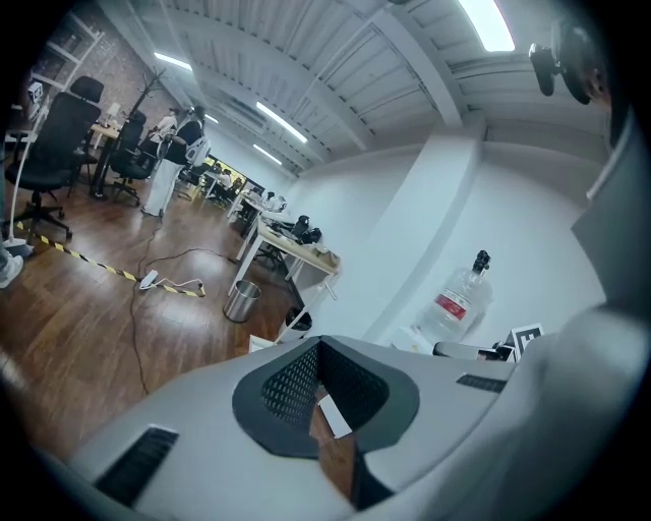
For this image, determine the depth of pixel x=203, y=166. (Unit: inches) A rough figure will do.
Around 114 inches.
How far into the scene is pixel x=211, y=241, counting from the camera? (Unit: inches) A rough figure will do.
Around 81 inches.
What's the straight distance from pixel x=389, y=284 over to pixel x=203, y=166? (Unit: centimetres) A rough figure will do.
Around 453 centimetres.
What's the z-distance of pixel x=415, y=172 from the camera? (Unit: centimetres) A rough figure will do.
Around 120 centimetres.
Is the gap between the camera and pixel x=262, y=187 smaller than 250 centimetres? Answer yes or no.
No.
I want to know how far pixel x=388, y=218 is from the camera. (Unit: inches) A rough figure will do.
Around 49 inches.
